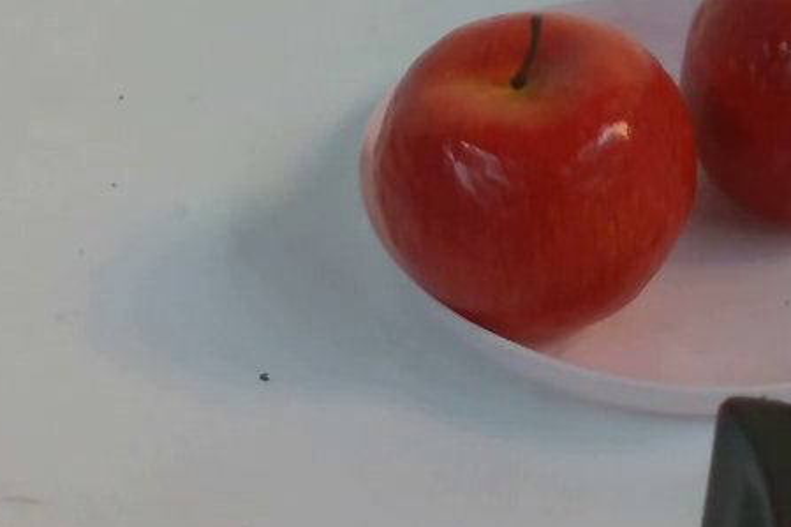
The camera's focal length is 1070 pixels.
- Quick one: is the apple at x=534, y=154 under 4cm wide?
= no
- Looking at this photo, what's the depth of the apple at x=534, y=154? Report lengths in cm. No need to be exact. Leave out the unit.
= 24
